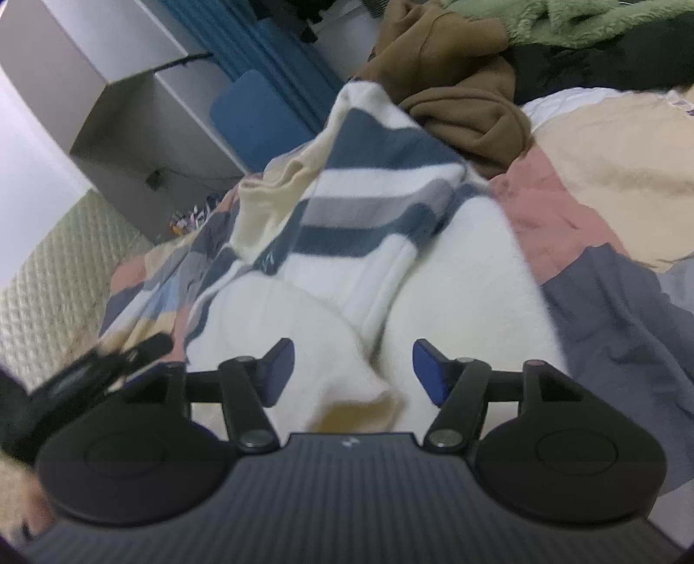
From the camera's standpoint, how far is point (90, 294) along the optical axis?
979 millimetres

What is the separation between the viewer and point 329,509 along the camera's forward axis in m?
0.039

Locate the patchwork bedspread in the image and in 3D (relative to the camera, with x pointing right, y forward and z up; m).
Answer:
(607, 173), at (0.229, 0.213, 0.088)

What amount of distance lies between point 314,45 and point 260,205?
7.145 feet

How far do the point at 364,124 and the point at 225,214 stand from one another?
0.630m

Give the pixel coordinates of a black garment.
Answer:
[607, 65]

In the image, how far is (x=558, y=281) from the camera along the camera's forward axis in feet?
0.604

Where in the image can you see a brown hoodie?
(451, 87)

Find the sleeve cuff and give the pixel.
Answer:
[359,403]

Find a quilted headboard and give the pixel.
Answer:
(52,269)

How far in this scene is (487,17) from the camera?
0.349 meters

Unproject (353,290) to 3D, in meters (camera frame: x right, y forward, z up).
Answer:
(0.000, 0.261, -0.015)

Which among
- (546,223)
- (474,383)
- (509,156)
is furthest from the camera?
(509,156)

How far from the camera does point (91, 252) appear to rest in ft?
3.453

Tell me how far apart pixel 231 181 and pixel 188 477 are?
72.00 inches

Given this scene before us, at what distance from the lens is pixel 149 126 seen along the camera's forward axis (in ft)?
4.556

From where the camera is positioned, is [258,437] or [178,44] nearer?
[258,437]

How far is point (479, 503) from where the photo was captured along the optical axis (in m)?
0.038

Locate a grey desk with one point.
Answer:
(143, 108)

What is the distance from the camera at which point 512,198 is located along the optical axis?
0.282 metres

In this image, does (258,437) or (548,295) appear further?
(548,295)

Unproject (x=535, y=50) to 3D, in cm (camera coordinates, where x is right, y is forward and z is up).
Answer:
(26.8, 33.3, 32.5)

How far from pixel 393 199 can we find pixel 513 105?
17.8 cm
